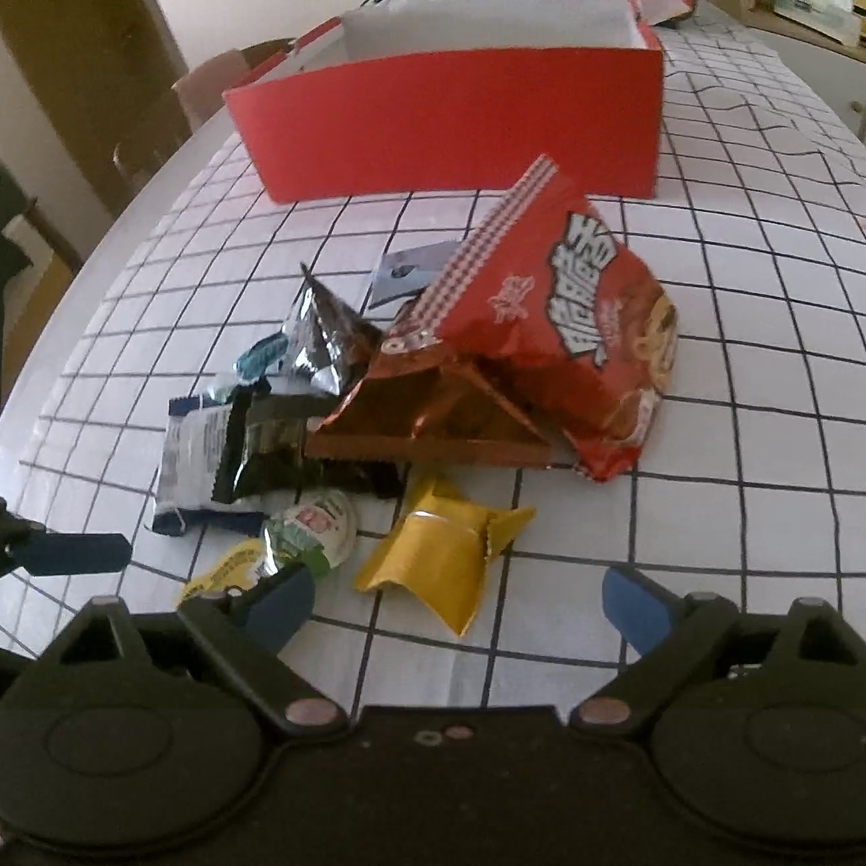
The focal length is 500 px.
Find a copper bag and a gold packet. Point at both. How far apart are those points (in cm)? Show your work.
Copper bag: at (431, 414), depth ~ 17.1 cm
Gold packet: at (443, 559), depth ~ 16.8 cm
Offset across the image ~ 5.0 cm
Depth offset = 17.1 - 16.8 = 0.3 cm
Distance = sqrt(offset across the image**2 + depth offset**2) = sqrt(5.0**2 + 0.3**2) = 5.0 cm
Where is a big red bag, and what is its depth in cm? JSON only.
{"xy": [577, 312], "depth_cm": 16.8}
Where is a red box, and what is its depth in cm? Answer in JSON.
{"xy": [458, 126], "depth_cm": 25.2}
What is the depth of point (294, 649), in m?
0.181
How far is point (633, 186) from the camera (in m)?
0.267
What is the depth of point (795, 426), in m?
0.192
